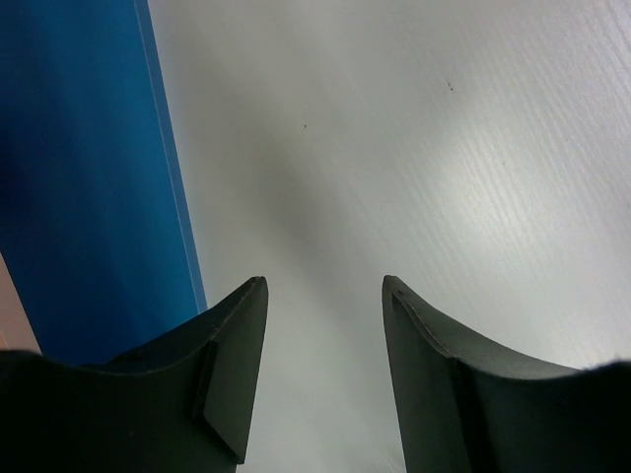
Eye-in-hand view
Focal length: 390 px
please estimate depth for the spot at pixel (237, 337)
4.0 inches
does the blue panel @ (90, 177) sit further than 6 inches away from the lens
yes
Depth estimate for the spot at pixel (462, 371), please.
2.5 inches
